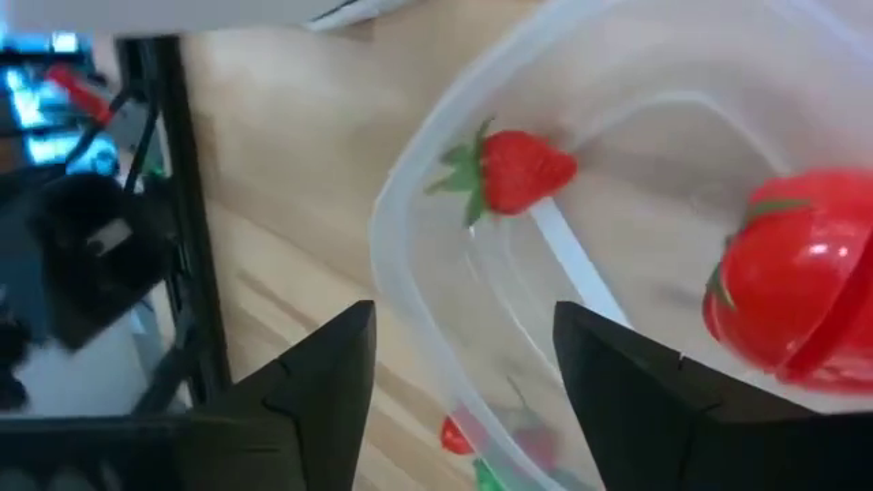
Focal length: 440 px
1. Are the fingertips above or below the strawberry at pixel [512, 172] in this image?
below
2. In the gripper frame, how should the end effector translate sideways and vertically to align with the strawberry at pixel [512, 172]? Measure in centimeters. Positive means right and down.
[1.7, -2.4]
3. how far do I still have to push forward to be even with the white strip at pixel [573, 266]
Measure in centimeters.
7.5
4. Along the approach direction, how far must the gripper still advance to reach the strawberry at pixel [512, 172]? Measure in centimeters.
6.4
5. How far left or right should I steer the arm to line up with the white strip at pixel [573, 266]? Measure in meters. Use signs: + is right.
0.047
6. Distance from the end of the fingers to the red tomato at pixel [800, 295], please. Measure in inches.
2.8
